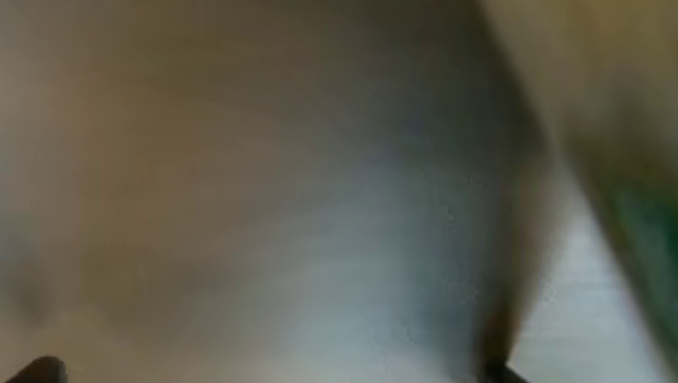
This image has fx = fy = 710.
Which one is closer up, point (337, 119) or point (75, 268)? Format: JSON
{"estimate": "point (337, 119)"}
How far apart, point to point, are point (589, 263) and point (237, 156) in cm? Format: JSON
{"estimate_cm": 3.9}
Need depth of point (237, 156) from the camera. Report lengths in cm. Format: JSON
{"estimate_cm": 6.7}
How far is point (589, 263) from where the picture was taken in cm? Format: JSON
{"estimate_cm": 7.8}
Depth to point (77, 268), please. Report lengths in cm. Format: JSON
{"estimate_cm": 8.6}
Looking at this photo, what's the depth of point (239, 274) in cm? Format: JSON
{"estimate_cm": 8.2}
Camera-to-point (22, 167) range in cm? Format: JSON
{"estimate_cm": 7.2}
